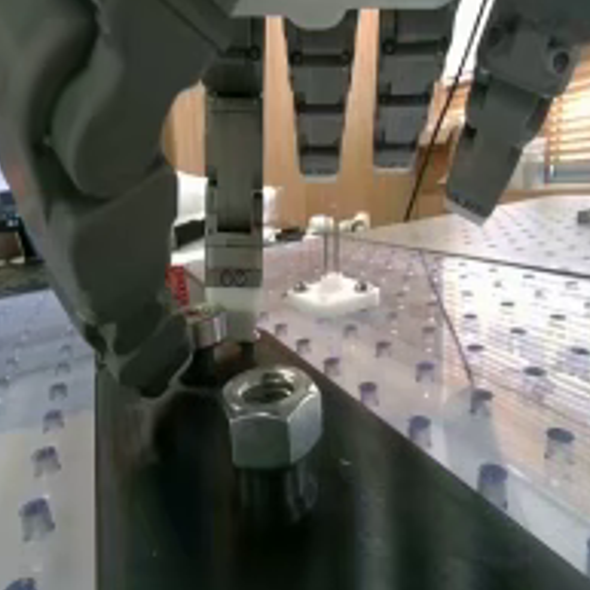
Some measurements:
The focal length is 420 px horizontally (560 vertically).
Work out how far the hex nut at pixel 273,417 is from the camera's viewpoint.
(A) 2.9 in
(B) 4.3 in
A
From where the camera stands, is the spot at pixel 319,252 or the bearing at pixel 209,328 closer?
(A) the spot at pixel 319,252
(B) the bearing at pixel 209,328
B
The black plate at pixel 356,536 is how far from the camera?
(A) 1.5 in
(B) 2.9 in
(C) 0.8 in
B
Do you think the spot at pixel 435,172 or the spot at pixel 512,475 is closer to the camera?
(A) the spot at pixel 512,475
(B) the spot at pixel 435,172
A
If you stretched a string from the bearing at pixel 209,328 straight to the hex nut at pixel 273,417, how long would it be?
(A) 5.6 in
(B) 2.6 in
B
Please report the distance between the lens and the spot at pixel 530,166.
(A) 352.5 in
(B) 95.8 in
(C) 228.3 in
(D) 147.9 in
B
